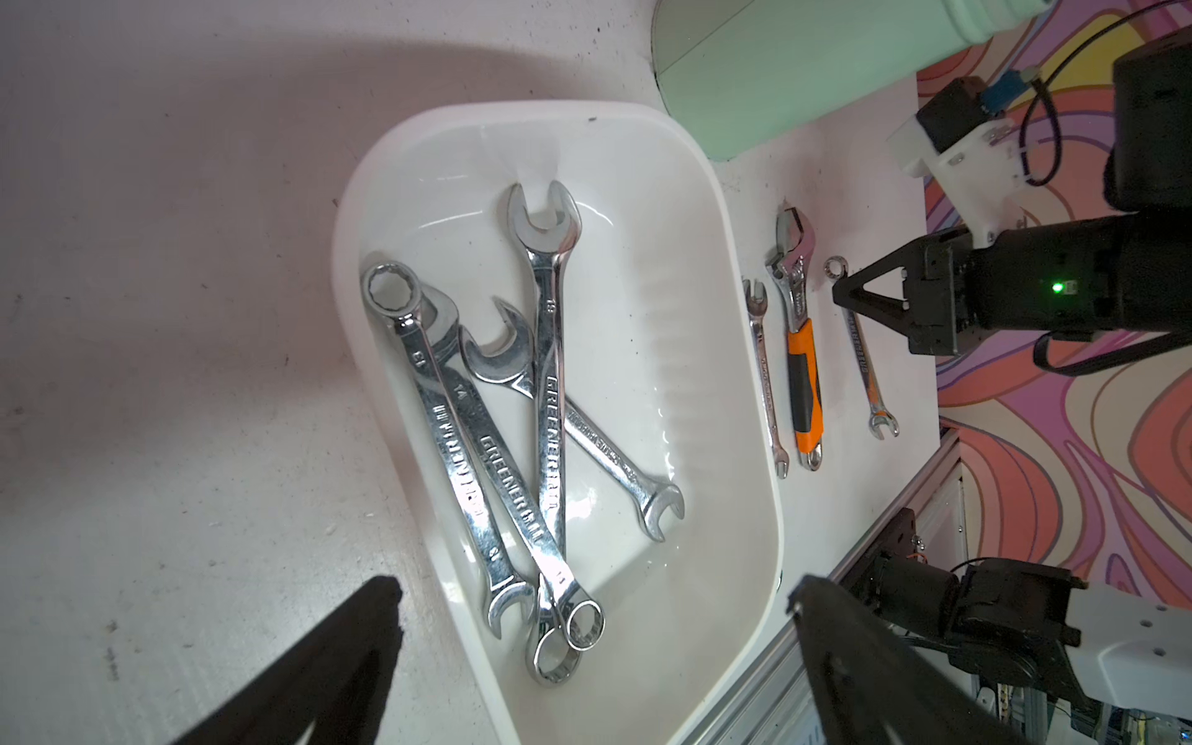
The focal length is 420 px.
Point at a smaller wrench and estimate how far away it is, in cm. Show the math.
Location: (511, 591)
Edge pixels: (394, 264), (528, 615)
Span in the image = sqrt((528 - 394)^2 + (615 - 264)^2) = 376 px
Physical span: about 16.8 cm
Distance from the camera = focal length * physical span / span in the image = 420 * 16.8 / 376 = 18.8 cm
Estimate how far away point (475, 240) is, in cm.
19.1
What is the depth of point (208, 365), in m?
0.140
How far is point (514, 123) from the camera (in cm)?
13.6
